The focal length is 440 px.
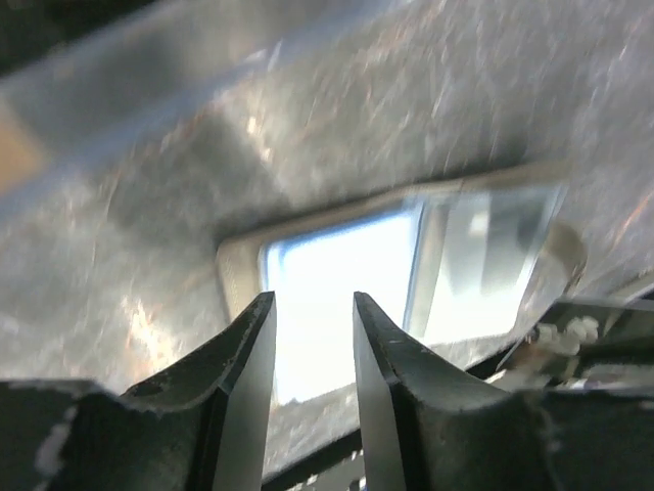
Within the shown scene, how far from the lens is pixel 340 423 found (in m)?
0.27

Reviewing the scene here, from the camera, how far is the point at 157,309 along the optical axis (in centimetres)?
15.9

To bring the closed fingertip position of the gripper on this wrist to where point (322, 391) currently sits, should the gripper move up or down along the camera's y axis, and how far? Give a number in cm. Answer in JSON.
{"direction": "down", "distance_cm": 5.9}

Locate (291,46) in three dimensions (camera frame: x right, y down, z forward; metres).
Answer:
(-0.010, -0.057, 0.127)

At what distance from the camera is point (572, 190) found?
0.23 metres

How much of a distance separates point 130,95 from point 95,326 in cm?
8.2

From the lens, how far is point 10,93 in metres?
0.10

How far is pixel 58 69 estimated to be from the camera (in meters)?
0.10

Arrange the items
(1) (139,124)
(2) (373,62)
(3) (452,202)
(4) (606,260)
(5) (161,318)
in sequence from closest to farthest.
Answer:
(1) (139,124) → (2) (373,62) → (5) (161,318) → (3) (452,202) → (4) (606,260)

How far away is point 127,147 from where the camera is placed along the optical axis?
0.12 metres

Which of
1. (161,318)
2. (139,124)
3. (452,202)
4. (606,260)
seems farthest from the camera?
(606,260)

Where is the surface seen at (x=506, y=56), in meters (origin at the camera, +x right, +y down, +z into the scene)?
(0.066, -0.070, 0.164)

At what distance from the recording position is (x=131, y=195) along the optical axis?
0.430ft

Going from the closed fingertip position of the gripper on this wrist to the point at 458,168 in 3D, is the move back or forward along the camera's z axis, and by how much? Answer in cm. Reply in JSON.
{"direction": "forward", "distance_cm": 3.7}

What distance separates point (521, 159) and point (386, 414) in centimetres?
16.2

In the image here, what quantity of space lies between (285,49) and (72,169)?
0.07 meters

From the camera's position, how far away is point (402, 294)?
0.21 meters

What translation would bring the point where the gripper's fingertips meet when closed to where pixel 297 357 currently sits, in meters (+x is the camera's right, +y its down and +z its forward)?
(-0.009, 0.033, 0.058)

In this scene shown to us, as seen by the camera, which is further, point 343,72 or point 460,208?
point 460,208

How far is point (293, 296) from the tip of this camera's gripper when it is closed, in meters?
0.04

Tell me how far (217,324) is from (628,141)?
0.743 ft

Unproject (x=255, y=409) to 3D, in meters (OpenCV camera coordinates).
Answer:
(-0.016, 0.036, 0.096)

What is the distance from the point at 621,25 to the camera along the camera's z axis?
181mm

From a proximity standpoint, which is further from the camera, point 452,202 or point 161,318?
point 452,202

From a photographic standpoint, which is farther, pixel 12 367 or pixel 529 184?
pixel 529 184

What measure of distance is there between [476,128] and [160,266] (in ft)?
0.43
